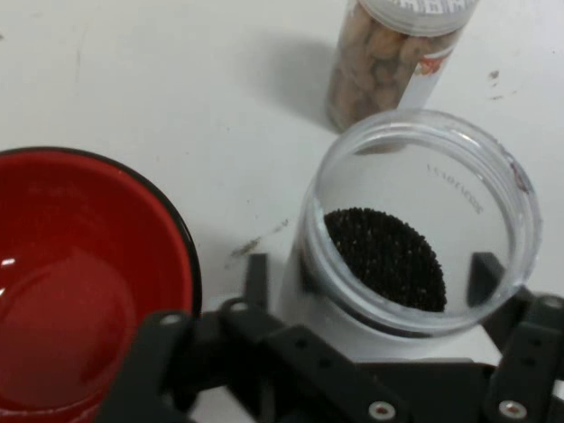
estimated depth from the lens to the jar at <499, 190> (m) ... 0.164
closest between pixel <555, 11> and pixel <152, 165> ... pixel <152, 165>
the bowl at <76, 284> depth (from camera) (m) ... 0.301
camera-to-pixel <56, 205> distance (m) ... 0.291
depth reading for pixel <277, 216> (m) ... 0.337
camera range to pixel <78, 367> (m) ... 0.287
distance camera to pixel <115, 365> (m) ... 0.288
